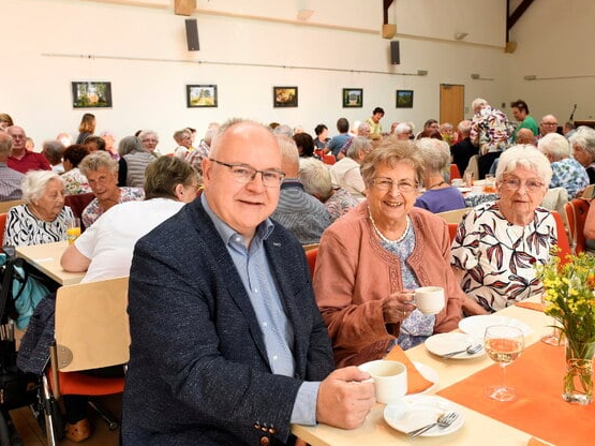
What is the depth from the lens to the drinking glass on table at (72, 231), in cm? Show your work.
Edge pixels: (73, 216), (73, 243)
True span across the line of sight ≈ 15.2 cm
Span in the image = 243 - 216 = 27 px
Focal length ≈ 600 px
Depth = focal length × true span / span in the image = 600 × 15.2 / 27 = 337.8 cm
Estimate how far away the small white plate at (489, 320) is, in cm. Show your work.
Edge pixels: (459, 329), (529, 326)
True span across the line of sight ≈ 23.6 cm
Span in the image = √((529 - 459)² + (329 - 326)²) = 70 px
Depth = focal length × true span / span in the image = 600 × 23.6 / 70 = 202.3 cm
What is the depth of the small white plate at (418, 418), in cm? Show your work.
Edge pixels: (382, 416), (464, 417)
True span across the line of sight ≈ 19.3 cm
Span in the image = √((464 - 382)² + (417 - 416)²) = 82 px
Depth = focal length × true span / span in the image = 600 × 19.3 / 82 = 141.2 cm
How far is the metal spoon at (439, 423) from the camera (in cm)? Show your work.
Edge pixels: (411, 438), (455, 412)
True span across the line of sight ≈ 11.8 cm
Span in the image = √((455 - 411)² + (438 - 412)²) = 51 px
Depth = focal length × true span / span in the image = 600 × 11.8 / 51 = 138.8 cm
